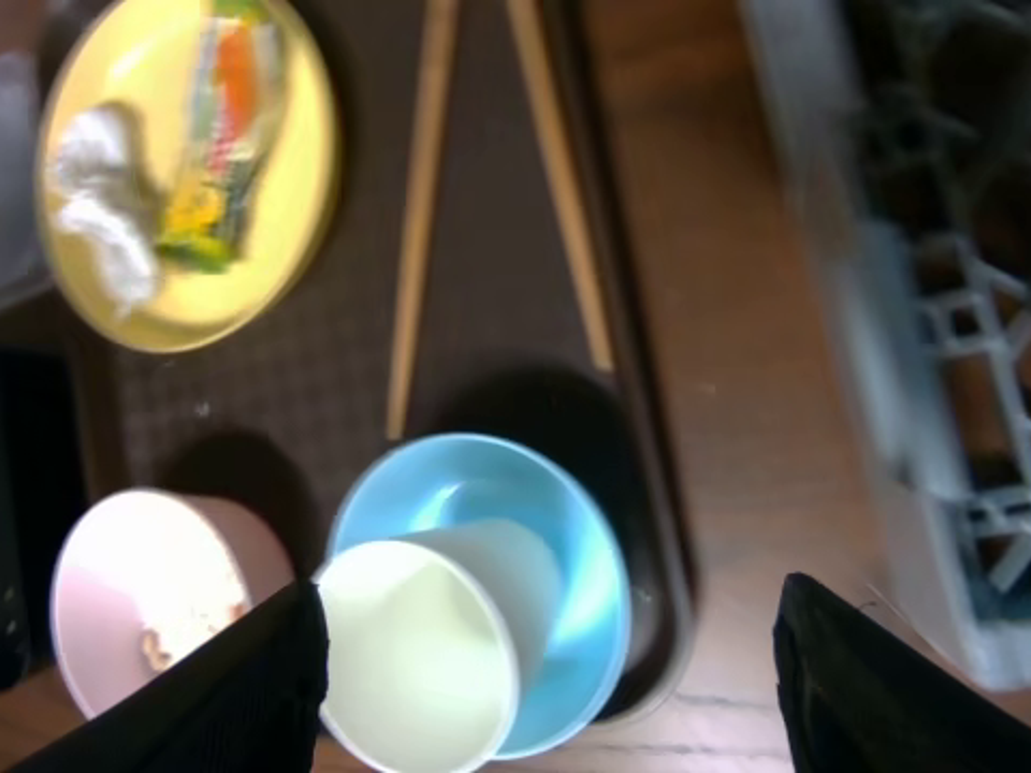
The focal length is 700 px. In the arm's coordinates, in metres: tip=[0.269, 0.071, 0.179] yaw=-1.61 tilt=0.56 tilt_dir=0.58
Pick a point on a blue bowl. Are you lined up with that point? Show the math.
Blue bowl: pixel (454, 479)
Where the gripper would land: (706, 483)
Gap right in the picture ≈ -0.100 m
Gap up in the picture ≈ -0.001 m
Picture right, in the arm's axes = (cos(yaw), sin(yaw)) = (cos(-1.61), sin(-1.61)) = (-0.039, -0.999)
Picture up, in the arm's axes = (-sin(yaw), cos(yaw)) = (0.999, -0.039)
Move = gap right × picture right + gap up × picture up = -0.100 × (-0.039, -0.999) + (-0.001) × (0.999, -0.039) = (0.003, 0.100) m
Target = tip + move = (0.269, 0.071) + (0.003, 0.100) = (0.272, 0.171) m
Length of the move = √(0.003² + 0.100²) = 0.100 m
Lined up (within 0.02 m)? 0.100 ≥ 0.02, so no
